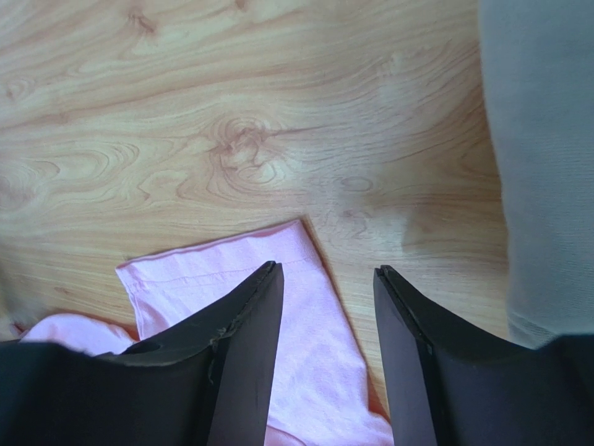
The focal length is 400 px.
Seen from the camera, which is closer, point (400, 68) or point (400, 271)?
point (400, 68)

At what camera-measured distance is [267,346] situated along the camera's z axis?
11.8 centimetres

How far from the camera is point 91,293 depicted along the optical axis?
0.346 metres

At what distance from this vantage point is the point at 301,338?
21.5 centimetres

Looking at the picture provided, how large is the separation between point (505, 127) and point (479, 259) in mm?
59

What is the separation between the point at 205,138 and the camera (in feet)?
0.624

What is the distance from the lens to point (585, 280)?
98mm

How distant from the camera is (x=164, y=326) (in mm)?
296

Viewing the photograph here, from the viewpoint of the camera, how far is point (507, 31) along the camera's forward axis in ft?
0.285

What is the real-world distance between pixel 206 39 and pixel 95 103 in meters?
0.095

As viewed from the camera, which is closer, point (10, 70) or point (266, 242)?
point (266, 242)

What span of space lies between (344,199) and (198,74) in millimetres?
84

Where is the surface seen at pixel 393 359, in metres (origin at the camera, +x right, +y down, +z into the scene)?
(0.025, 0.035, 0.100)

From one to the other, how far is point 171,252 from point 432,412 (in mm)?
211

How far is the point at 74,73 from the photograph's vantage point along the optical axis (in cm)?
22.4

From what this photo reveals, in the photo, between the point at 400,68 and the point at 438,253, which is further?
the point at 438,253

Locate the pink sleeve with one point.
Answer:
[243,270]

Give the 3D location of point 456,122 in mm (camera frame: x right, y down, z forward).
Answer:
(51, -32, 124)
